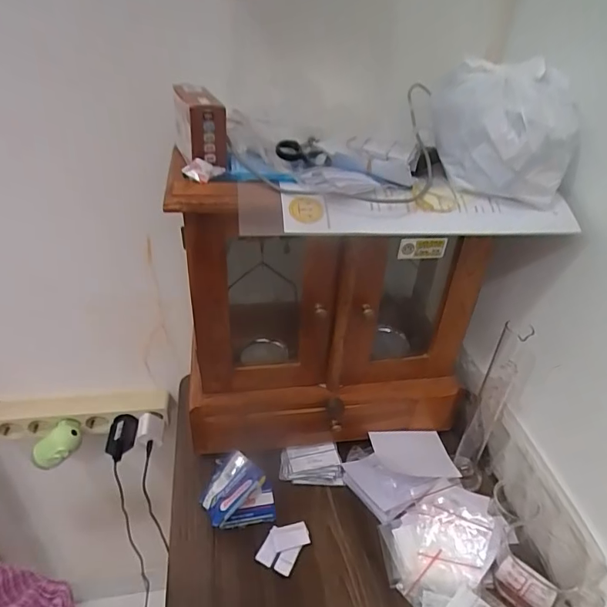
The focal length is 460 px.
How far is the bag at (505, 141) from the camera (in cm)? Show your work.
Endpoints: (538, 56), (538, 207)
Real size ≈ 14.4 cm
Size in pixels = 207 - 56 = 151 px
Depth = focal length * real size / size in pixels = 460 * 14.4 / 151 = 43.9 cm
